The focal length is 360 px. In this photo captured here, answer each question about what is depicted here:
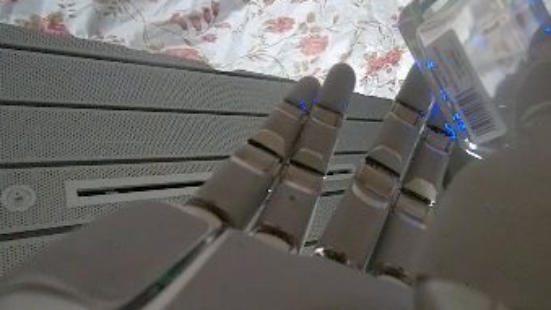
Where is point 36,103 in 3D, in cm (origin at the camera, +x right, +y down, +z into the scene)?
(-74.0, -15.0, 137.4)

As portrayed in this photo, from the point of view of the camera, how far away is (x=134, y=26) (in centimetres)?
67.7

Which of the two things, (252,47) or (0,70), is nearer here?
(252,47)

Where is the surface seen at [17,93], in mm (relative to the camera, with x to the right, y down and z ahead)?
(-782, -174, 1355)

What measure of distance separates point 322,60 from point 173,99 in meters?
0.946

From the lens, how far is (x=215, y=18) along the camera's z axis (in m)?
0.666

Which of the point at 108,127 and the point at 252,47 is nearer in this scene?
the point at 252,47

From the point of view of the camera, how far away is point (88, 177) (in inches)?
53.84

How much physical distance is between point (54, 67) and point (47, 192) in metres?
0.420

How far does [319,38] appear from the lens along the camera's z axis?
0.764 meters

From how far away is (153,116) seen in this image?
1.559 m

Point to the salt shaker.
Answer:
(483,44)

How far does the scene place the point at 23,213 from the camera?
1.240 m

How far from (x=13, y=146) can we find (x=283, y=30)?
38.54 inches

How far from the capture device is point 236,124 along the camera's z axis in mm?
1709

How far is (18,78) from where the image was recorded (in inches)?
54.15

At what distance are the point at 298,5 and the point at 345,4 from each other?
90mm

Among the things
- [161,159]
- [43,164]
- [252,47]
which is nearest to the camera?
[252,47]
